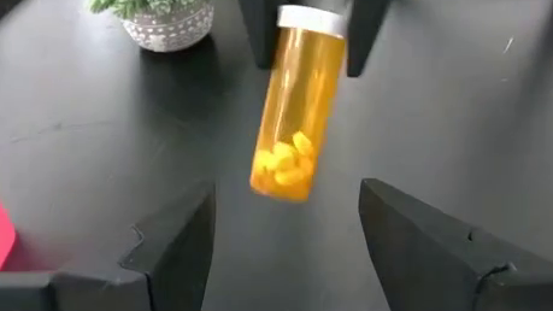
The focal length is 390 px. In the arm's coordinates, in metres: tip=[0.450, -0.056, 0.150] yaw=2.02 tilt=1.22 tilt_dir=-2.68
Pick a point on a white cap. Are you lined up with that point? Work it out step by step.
White cap: pixel (296, 17)
Where the gripper would land, going straight down: (290, 196)
Error right in the image ≈ 0.003 m
Error up in the image ≈ 0.024 m
Image right, in the arm's axes = (cos(yaw), sin(yaw)) = (cos(2.02), sin(2.02)) = (-0.434, 0.901)
Image up, in the arm's axes = (-sin(yaw), cos(yaw)) = (-0.901, -0.434)
Move = error right * image right + error up * image up = 0.003 * (-0.434, 0.901) + 0.024 * (-0.901, -0.434) = (-0.023, -0.008) m
Goal = tip + move = (0.450, -0.056) + (-0.023, -0.008) = (0.427, -0.064) m
Length of the move = sqrt((-0.023)^2 + (-0.008)^2) = 0.024 m
Lined up (within 0.02 m)? 0.024 >= 0.02, so no
